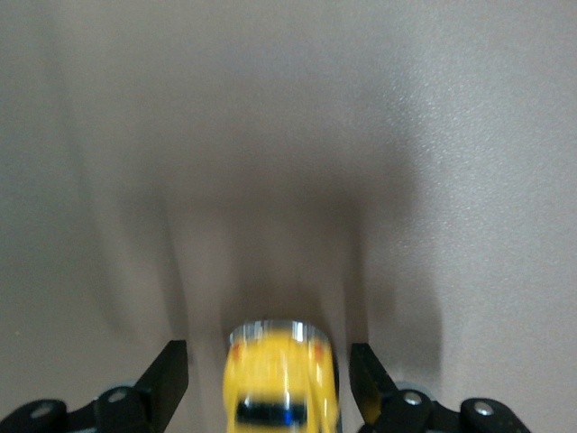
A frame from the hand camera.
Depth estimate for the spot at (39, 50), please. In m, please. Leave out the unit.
0.142
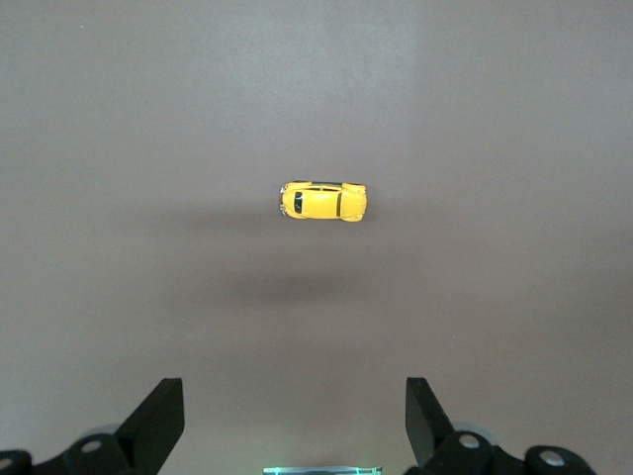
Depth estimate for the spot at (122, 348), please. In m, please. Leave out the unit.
0.538
